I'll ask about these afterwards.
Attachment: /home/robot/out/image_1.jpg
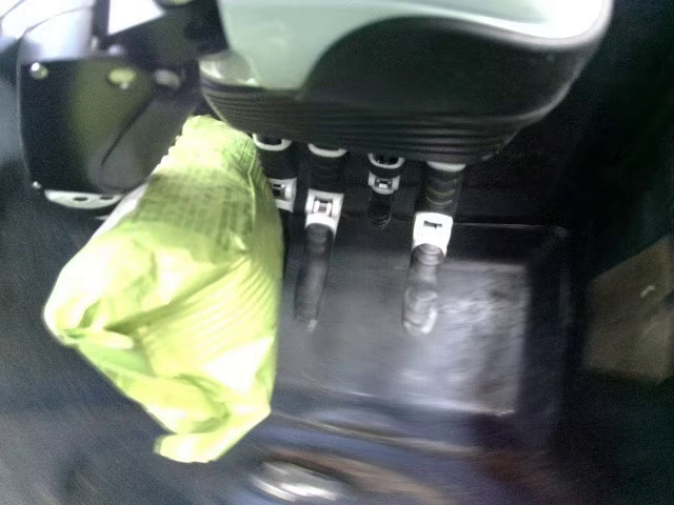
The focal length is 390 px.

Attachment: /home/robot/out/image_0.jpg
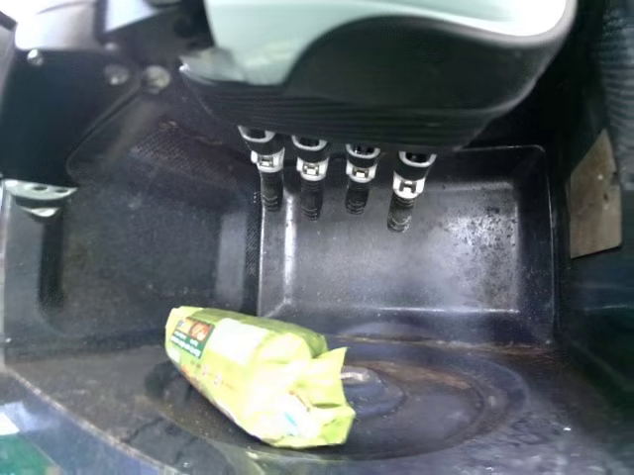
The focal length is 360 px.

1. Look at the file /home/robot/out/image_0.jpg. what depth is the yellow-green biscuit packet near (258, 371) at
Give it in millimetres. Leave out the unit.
126
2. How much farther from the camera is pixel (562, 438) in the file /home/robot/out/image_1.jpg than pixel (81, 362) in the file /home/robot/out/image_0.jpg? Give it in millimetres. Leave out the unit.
40
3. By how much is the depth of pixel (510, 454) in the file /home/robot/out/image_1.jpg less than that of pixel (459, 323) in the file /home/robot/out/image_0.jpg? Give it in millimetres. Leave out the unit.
80
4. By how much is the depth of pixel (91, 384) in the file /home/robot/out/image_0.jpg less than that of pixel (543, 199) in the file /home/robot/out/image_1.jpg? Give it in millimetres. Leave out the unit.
102
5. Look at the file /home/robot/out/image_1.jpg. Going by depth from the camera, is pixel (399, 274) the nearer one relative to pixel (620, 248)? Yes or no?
No.
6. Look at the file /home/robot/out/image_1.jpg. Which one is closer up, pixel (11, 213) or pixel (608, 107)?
pixel (608, 107)
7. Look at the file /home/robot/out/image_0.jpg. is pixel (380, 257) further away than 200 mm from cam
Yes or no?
Yes.
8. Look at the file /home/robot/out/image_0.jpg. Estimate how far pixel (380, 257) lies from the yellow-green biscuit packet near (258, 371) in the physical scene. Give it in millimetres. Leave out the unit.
257
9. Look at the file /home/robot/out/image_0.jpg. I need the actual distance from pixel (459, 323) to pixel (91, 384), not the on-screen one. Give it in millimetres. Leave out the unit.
298
